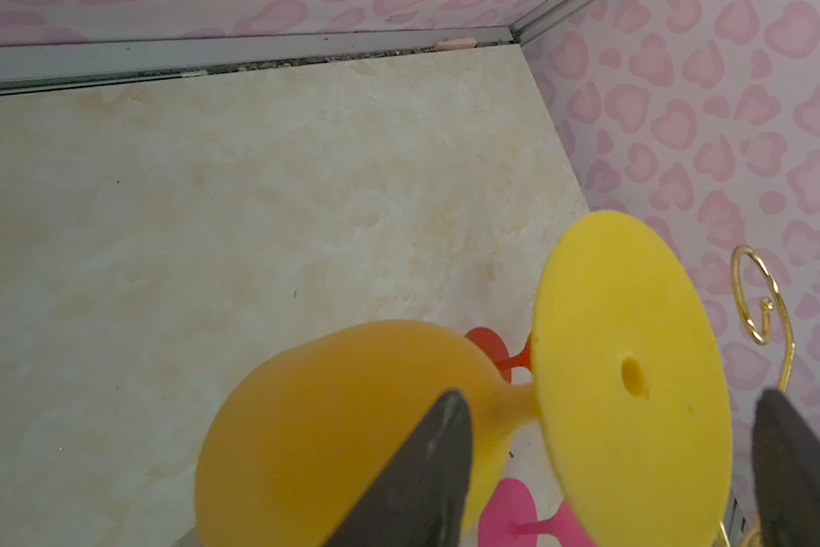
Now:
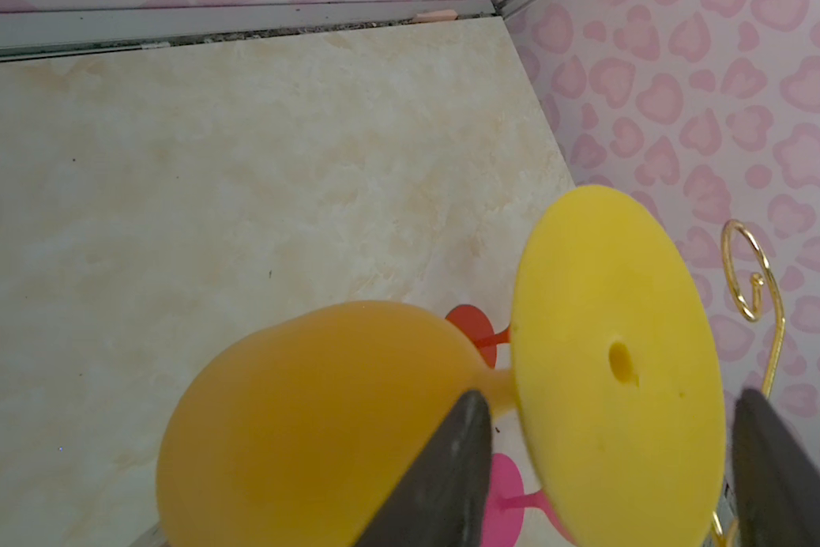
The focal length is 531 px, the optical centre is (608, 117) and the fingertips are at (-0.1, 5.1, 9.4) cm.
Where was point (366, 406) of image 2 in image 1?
[397, 417]
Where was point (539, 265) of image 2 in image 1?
[556, 284]
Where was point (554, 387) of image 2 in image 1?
[568, 398]
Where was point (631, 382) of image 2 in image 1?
[642, 395]
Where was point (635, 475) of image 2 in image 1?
[649, 481]
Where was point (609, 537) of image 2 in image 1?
[621, 539]
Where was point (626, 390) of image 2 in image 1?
[637, 403]
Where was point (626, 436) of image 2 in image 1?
[641, 444]
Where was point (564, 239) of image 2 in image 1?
[579, 260]
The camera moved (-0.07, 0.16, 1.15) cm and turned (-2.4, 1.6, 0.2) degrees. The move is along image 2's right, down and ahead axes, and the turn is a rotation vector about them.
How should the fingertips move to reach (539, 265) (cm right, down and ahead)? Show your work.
Match in image 1: (556, 284)
Lens distortion: small
Without the rotation = (556, 284) rotated by (2.4, -1.6, -0.2) degrees = (542, 261)
Shift in y = 261 - 265 = -4 px, too small to triangulate
Estimated depth: about 10.9 cm
Right of the camera: about -1.4 cm
Down from the camera: about 2.8 cm
From the fingertips = (right, down, depth) - fingertips = (-1.4, 2.8, 10.9) - (-0.1, 5.1, 9.4) = (-1.3, -2.3, 1.5) cm
If I closed now, would that point be between the fingertips? no
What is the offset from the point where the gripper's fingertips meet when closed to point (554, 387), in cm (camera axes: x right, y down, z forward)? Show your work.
Match in image 1: (568, 398)
Lens distortion: small, but non-square pixels can throw off triangulation
Estimated depth: about 10.0 cm
Right of the camera: about -1.0 cm
Down from the camera: about 4.8 cm
From the fingertips = (right, down, depth) - fingertips = (-1.0, 4.8, 10.0) - (-0.1, 5.1, 9.4) = (-0.9, -0.3, 0.6) cm
If I closed now, would that point be between the fingertips? maybe
